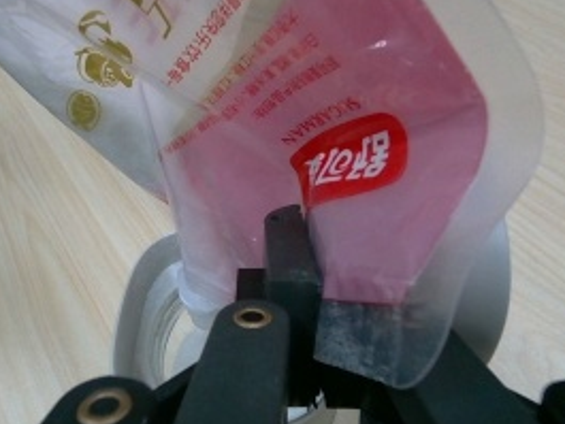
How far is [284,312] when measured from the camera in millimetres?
73

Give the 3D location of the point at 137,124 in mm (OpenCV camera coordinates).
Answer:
(-44, -27, 139)

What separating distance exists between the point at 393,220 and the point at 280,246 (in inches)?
1.03

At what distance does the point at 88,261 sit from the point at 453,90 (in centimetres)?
28.2

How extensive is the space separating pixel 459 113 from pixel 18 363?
0.915ft

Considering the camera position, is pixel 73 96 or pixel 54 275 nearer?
pixel 73 96

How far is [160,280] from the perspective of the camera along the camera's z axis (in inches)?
6.94

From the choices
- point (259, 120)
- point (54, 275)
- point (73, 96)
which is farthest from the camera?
point (54, 275)

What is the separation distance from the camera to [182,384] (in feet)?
0.224

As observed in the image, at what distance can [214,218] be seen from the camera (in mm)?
132

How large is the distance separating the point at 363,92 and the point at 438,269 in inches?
1.19

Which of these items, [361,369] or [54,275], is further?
[54,275]

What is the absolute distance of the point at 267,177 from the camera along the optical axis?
4.24 inches

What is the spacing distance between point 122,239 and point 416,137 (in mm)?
269

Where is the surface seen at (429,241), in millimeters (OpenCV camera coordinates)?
(20, 4, 65)

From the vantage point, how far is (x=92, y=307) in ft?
0.902

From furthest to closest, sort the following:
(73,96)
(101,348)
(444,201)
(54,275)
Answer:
(54,275) > (101,348) > (73,96) > (444,201)

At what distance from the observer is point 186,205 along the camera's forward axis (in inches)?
5.36

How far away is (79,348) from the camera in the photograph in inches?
10.22

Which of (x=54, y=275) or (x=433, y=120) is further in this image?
(x=54, y=275)

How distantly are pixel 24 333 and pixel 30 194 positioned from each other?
114 millimetres

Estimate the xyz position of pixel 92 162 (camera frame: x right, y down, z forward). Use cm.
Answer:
(-14.6, -3.8, 35.0)

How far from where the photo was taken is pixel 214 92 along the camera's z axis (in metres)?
0.103
